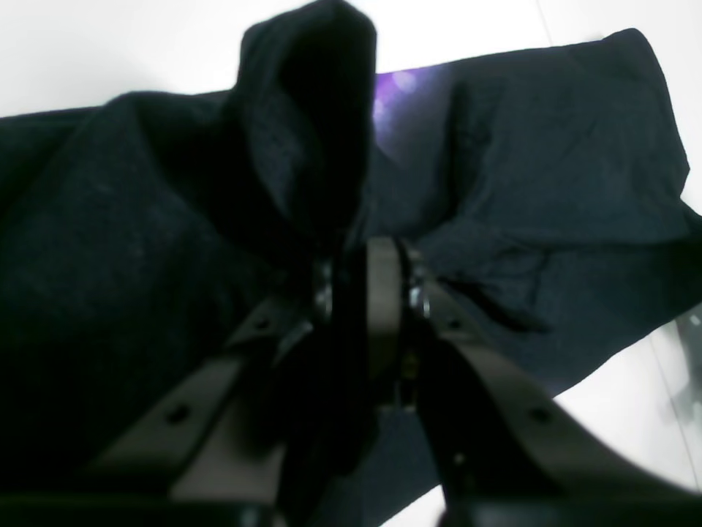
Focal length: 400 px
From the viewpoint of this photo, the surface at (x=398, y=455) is 17.0 centimetres away.
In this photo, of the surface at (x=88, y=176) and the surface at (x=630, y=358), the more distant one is the surface at (x=630, y=358).
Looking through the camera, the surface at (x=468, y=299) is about 19.3 centimetres away.
